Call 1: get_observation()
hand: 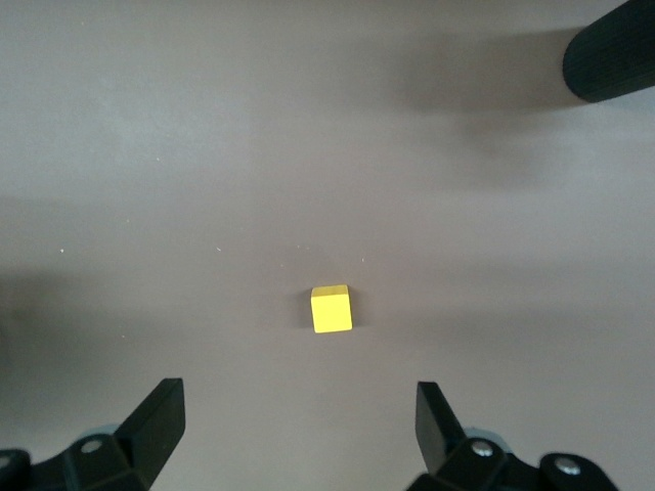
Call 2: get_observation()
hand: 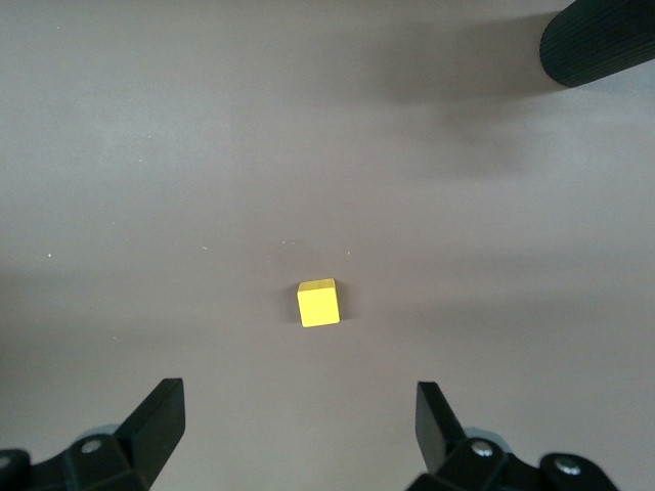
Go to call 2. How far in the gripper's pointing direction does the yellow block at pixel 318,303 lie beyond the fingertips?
34.5 cm
